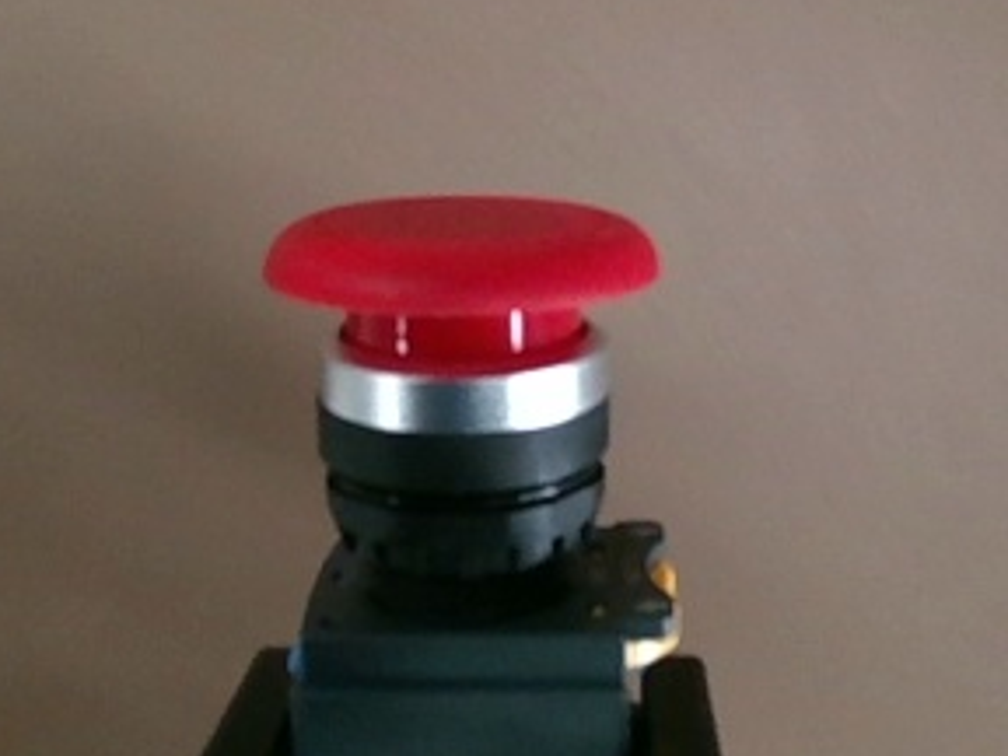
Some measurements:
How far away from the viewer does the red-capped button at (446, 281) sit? The red-capped button at (446, 281) sits about 134 mm away.
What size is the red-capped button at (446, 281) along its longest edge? 40 mm end to end.
